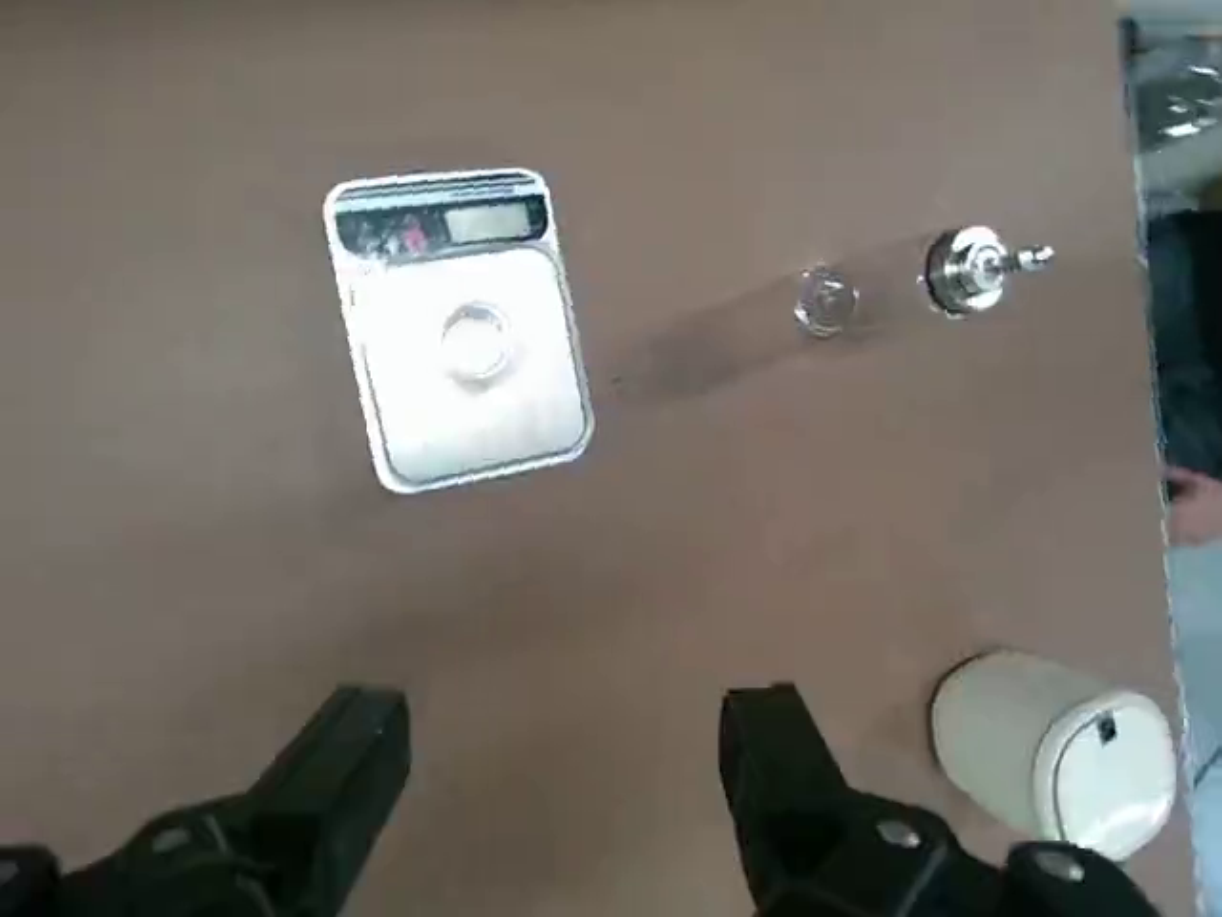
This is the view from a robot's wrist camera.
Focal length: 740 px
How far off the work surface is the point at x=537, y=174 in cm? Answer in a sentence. It's 1.8 centimetres up.
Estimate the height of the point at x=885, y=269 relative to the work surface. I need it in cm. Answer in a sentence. Its height is 9.8 centimetres.
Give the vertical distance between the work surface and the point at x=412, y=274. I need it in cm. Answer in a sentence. It's 2.6 centimetres up.
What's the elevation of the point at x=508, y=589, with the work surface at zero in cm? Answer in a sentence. It's 0.0 centimetres up.
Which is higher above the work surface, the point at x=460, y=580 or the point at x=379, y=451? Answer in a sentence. The point at x=379, y=451 is higher.
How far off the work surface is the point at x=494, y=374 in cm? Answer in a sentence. Its height is 2.9 centimetres.
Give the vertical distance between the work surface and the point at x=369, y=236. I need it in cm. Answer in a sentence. Its height is 1.6 centimetres.
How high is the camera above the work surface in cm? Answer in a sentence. It's 52.9 centimetres up.
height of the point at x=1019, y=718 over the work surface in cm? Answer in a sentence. Its height is 9.4 centimetres.
